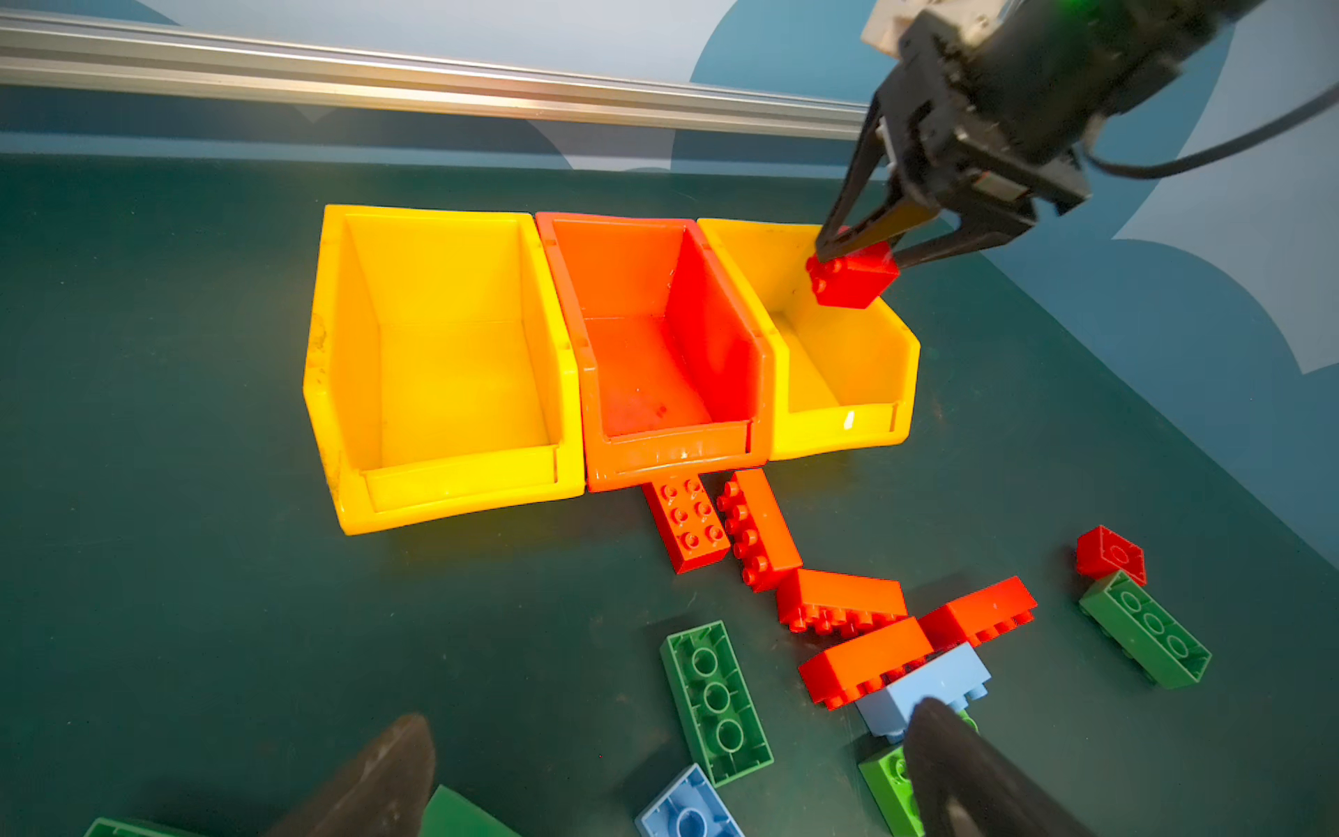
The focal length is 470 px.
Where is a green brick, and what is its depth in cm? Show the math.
Pixel: (718, 716)
Edges: (679, 716), (747, 691)
Apparent span = √((747 - 679)² + (716 - 691)²) = 72 px
Physical span ≈ 3.6 cm
Distance = focal length × physical span / apparent span = 470 × 3.6 / 72 = 23.5 cm
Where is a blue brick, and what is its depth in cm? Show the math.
Pixel: (950, 678)
Edges: (868, 727), (983, 665)
Apparent span = √((983 - 868)² + (727 - 665)²) = 131 px
Physical span ≈ 7.1 cm
Distance = focal length × physical span / apparent span = 470 × 7.1 / 131 = 25.5 cm
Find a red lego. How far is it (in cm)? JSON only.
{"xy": [1109, 553], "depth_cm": 33.8}
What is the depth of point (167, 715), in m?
0.192
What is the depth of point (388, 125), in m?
0.425
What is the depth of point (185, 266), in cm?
32.3
